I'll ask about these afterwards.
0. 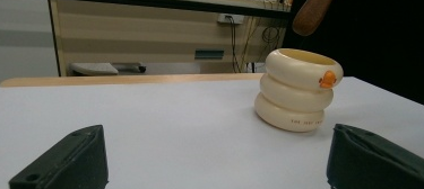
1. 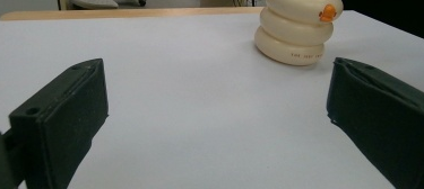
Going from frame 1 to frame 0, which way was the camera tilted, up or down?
up
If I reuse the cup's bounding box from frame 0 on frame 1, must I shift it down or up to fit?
up
